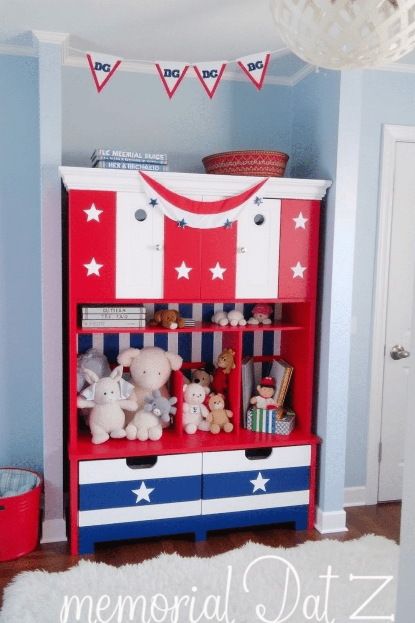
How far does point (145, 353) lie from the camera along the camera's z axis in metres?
2.70

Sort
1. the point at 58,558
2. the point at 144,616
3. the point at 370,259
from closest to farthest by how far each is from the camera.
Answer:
the point at 144,616 → the point at 58,558 → the point at 370,259

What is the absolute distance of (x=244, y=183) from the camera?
2.56m

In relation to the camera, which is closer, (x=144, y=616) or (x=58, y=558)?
(x=144, y=616)

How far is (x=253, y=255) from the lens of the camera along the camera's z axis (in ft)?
8.64

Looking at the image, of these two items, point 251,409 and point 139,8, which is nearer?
point 139,8

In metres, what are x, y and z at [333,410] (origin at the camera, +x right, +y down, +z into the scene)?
(0.60, 0.48, 2.71)

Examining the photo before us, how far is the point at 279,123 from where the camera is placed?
3084mm

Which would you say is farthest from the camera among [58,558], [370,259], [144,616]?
[370,259]

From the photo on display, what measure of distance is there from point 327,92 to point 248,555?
2.15 meters

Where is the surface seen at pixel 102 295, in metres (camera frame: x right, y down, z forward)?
(-0.46, -0.07, 2.48)

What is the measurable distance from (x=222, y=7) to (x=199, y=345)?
1.59m

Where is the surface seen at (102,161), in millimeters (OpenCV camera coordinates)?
(-459, -652, 2461)

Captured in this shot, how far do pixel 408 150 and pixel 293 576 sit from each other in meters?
2.13

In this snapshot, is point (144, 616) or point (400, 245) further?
point (400, 245)

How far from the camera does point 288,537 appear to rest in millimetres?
2678

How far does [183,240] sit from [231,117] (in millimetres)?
888

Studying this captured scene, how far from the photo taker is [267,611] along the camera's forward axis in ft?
6.95

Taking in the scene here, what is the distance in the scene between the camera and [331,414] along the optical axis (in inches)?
107

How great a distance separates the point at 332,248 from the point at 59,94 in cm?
140

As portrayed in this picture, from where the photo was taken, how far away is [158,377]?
2684 millimetres

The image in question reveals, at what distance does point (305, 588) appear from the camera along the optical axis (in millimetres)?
2242

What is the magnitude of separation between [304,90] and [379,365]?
4.89 ft
